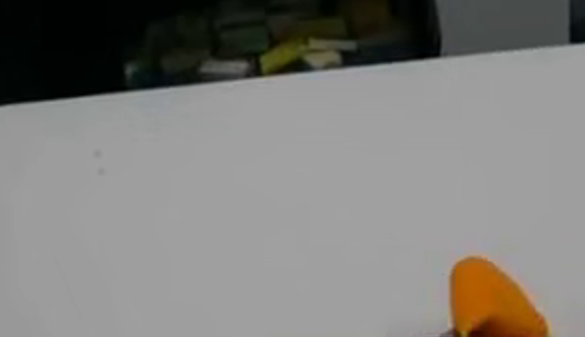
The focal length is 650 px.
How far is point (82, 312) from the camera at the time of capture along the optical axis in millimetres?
313

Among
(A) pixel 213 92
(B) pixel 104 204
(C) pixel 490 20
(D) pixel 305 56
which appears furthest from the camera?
(D) pixel 305 56

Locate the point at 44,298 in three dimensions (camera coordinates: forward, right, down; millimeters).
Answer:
(328, -111, 60)

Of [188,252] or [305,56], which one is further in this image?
[305,56]

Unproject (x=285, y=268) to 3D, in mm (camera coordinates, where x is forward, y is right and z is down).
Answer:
(296, -2, 44)

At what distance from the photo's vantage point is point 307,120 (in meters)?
0.38

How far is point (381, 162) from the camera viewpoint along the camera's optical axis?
333mm

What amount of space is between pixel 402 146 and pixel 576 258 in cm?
11.6

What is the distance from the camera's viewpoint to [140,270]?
32.3cm

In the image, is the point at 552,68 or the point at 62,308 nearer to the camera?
the point at 62,308

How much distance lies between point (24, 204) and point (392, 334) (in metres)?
0.23

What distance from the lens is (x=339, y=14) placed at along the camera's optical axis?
180.5 centimetres

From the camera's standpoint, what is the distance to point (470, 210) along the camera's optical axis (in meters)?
0.29

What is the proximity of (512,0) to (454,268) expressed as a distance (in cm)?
129.8

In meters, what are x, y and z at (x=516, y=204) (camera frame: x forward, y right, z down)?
(0.283, 0.101, 0.016)

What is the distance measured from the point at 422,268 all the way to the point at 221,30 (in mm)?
1644

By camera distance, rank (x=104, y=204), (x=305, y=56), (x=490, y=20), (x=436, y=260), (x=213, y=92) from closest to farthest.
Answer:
(x=436, y=260) → (x=104, y=204) → (x=213, y=92) → (x=490, y=20) → (x=305, y=56)

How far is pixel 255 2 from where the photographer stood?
186.1 centimetres

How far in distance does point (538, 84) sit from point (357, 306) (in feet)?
0.56

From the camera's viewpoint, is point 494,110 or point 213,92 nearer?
point 494,110

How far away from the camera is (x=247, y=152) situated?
374 mm

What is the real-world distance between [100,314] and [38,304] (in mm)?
35

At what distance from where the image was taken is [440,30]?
1.47 metres
